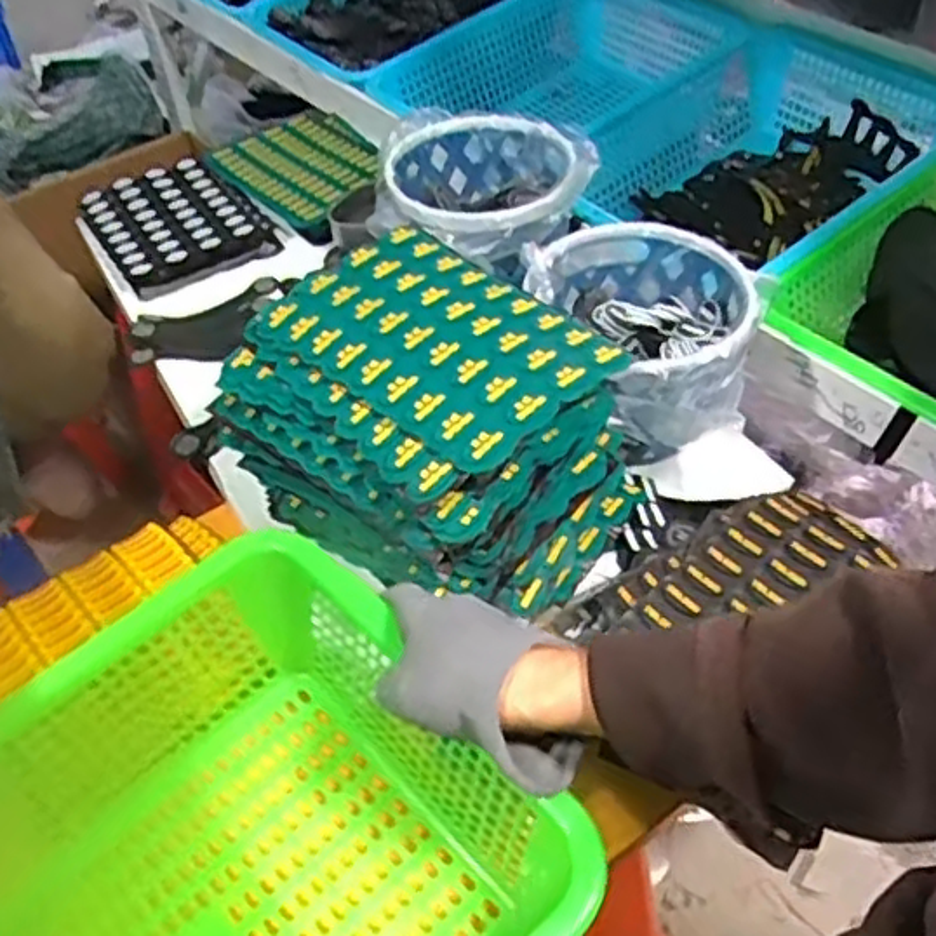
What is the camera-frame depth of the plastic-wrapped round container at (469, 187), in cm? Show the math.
Edges: (381, 150), (572, 216)
True span across the line of sight: about 18.0 cm
Span in pixels = sqrt((572 - 381)^2 + (216 - 150)^2) = 202 px
Focal length: about 970 px
Distance = focal length * true span / span in pixels = 970 * 18.0 / 202 = 86.4 cm
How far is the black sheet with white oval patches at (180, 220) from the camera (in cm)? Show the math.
Edges: (78, 206), (283, 247)
True span across the line of sight: about 21.5 cm
Span in pixels = sqrt((283 - 78)^2 + (247 - 206)^2) = 209 px
Distance = focal length * true span / span in pixels = 970 * 21.5 / 209 = 99.8 cm
